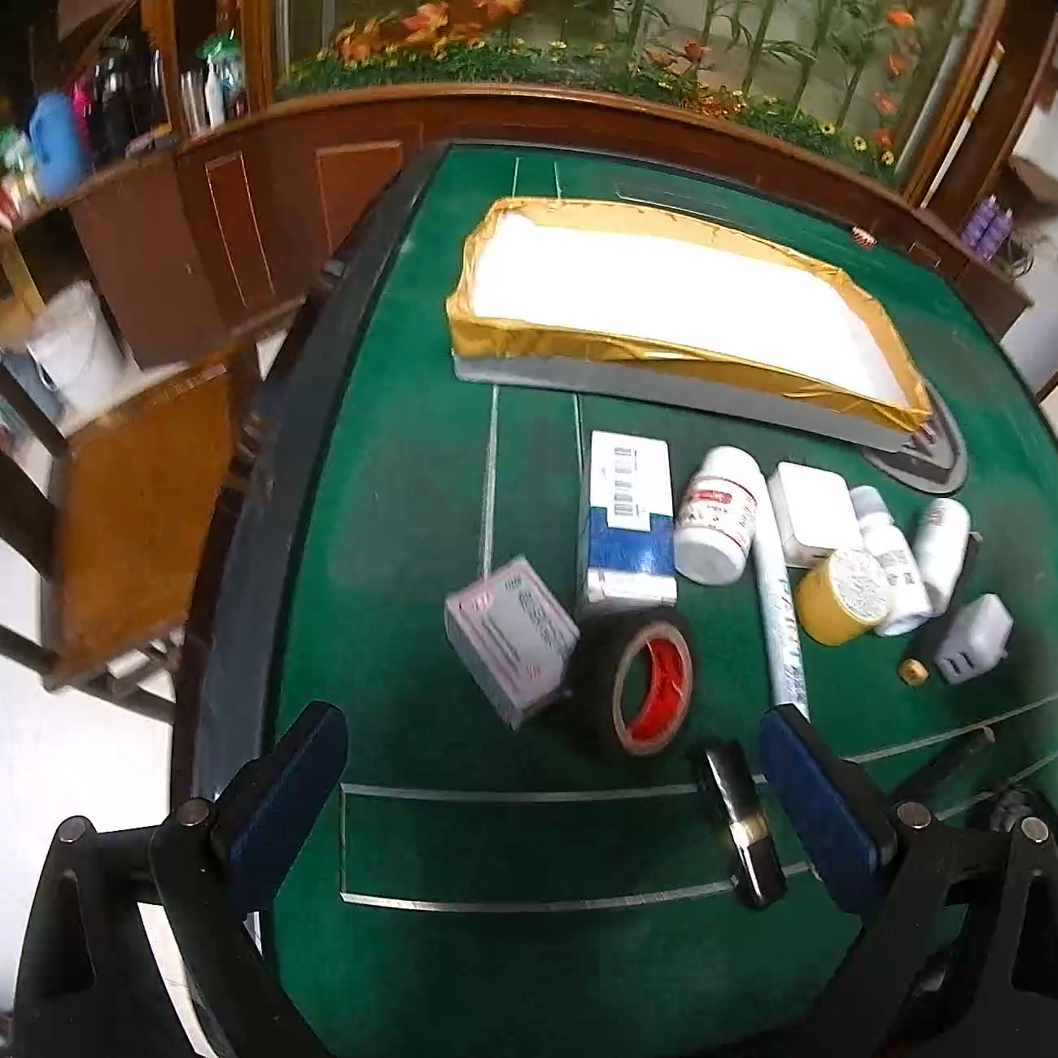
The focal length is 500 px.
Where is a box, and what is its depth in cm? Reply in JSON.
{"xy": [625, 541], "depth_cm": 18.9}
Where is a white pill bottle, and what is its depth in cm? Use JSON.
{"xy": [883, 541], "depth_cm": 21.5}
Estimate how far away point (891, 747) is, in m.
0.197
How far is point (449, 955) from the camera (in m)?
0.140
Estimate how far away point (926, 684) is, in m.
0.215
